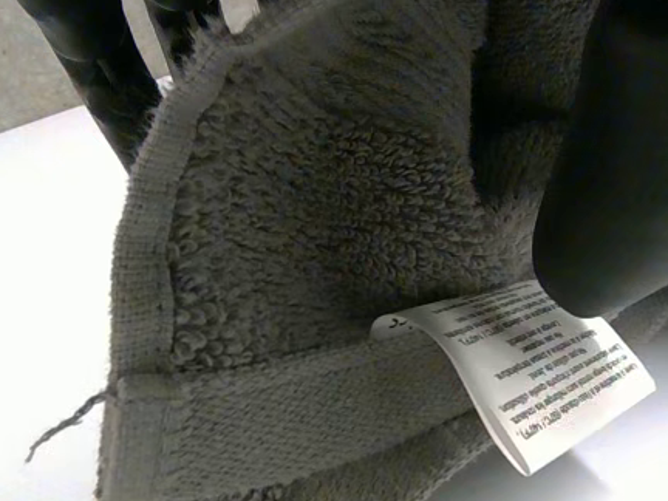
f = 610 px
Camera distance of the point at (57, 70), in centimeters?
about 62.3 cm
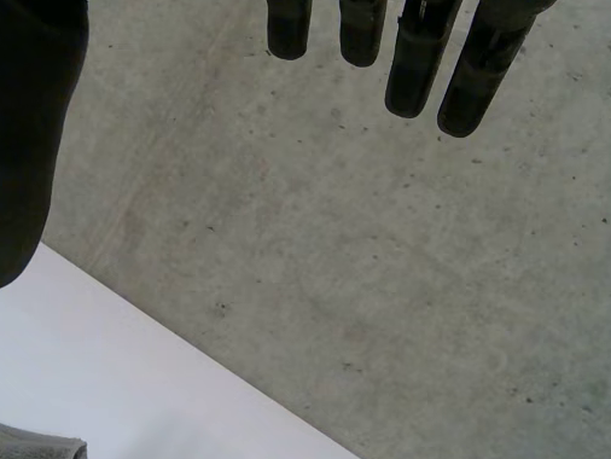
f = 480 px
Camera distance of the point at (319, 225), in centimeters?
about 68.5 cm
